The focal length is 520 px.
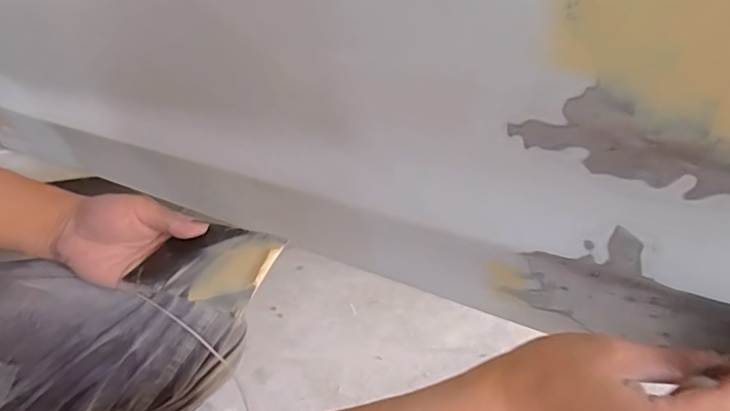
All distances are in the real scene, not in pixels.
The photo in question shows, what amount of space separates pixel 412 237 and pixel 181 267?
18.7cm

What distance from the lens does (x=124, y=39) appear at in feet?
1.82

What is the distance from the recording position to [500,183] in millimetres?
346

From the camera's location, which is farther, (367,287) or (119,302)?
(367,287)

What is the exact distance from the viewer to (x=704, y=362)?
29.6 centimetres

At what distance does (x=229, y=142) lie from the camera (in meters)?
0.48

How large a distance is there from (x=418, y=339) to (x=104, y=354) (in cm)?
44.0

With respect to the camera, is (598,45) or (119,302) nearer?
(598,45)

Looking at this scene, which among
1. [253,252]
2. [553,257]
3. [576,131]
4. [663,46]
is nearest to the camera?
[663,46]

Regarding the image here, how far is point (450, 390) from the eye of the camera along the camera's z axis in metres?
0.31

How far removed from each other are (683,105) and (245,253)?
0.31m

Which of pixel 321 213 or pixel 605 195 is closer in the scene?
pixel 605 195

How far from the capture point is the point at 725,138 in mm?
254

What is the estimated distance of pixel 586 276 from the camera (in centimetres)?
34.4

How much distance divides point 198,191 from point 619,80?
41.3 centimetres

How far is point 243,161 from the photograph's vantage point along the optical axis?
18.66 inches

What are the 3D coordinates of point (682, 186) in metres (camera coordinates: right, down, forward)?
(0.175, -0.010, 0.286)

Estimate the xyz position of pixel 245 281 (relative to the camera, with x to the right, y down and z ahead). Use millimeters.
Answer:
(-89, 57, 392)

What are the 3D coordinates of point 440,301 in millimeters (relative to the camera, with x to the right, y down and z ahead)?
(116, 148, 809)

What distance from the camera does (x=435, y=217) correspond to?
1.256 ft

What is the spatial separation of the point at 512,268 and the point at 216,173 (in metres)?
0.29

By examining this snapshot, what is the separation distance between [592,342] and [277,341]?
0.56 meters

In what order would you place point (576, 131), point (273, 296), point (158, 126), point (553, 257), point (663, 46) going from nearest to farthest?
point (663, 46)
point (576, 131)
point (553, 257)
point (158, 126)
point (273, 296)
